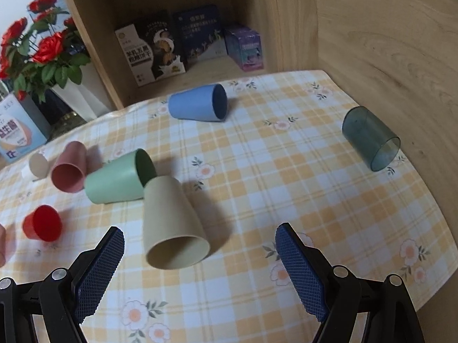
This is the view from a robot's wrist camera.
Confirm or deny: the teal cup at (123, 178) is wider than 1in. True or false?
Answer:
true
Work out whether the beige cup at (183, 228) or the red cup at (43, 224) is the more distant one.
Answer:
The red cup is the more distant one.
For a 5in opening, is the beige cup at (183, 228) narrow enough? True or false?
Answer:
true
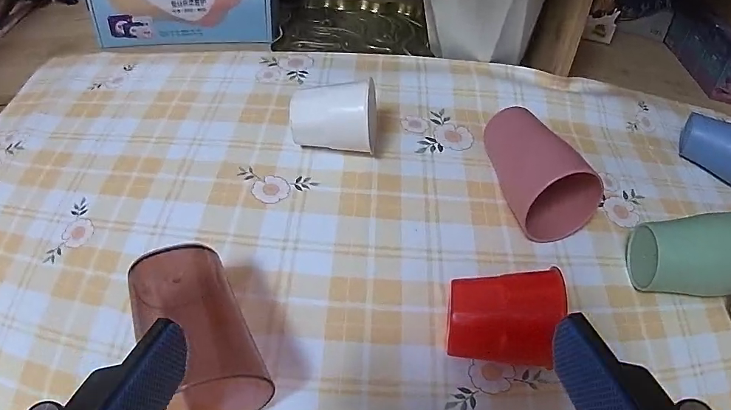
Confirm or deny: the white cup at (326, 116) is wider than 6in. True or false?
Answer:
false
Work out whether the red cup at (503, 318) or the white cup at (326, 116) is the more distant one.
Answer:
The white cup is the more distant one.
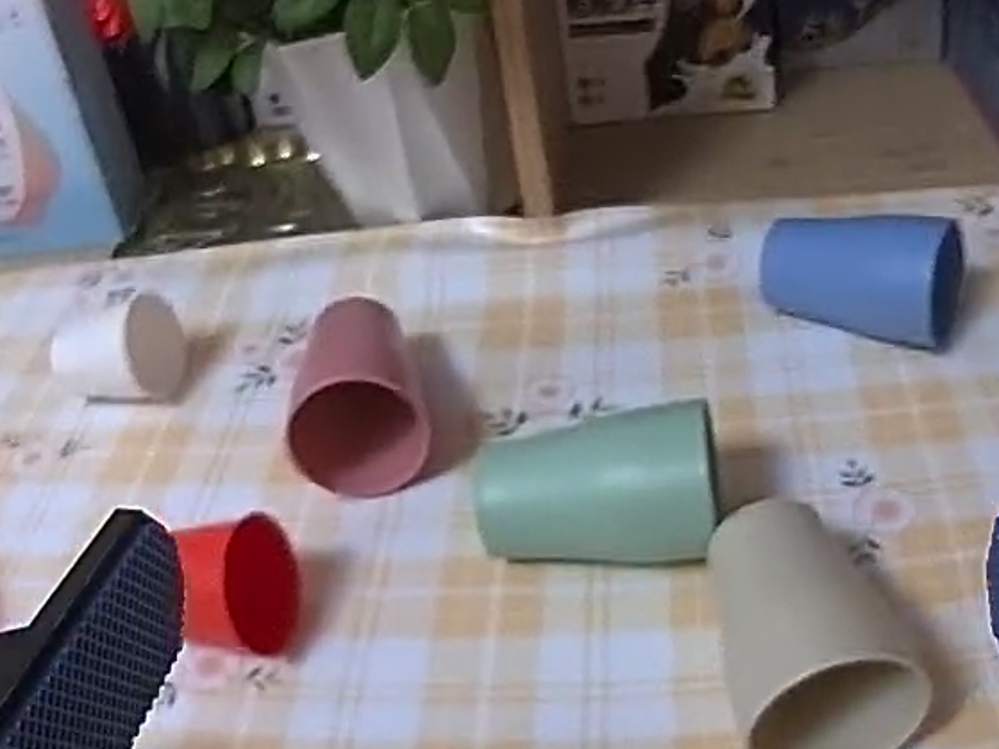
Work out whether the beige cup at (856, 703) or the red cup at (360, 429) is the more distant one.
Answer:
The red cup is the more distant one.
